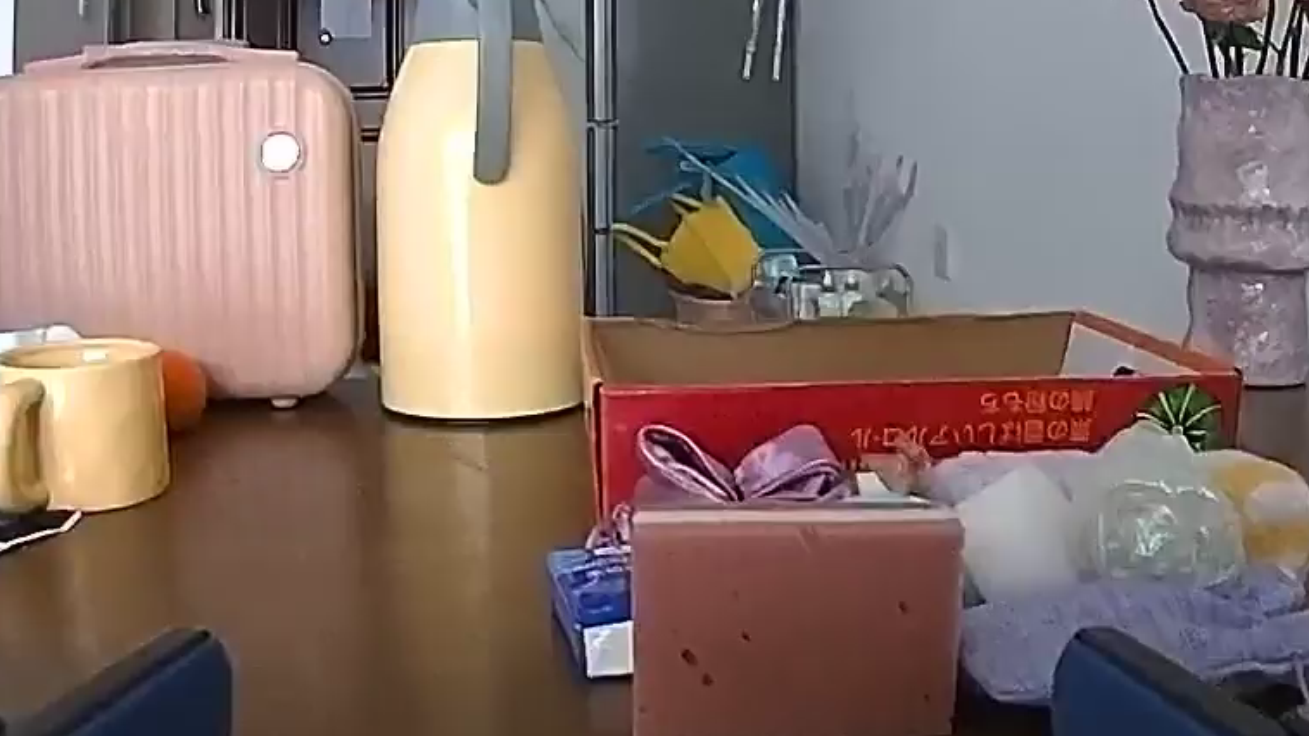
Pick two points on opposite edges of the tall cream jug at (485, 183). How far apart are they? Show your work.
True size ~ 13.2 cm
Edge pixels: (379, 183), (581, 183)
Size in pixels = 581 - 379 = 202 px
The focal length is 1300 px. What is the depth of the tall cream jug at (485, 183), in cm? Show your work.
Distance from the camera = focal length * true size / size in pixels = 1300 * 13.2 / 202 = 85.0 cm
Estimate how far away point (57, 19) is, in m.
3.08
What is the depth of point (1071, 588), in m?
0.41
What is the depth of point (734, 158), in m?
3.10
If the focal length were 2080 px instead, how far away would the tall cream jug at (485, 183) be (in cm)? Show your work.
Distance from the camera = focal length * true size / size in pixels = 2080 * 13.2 / 202 = 135.9 cm
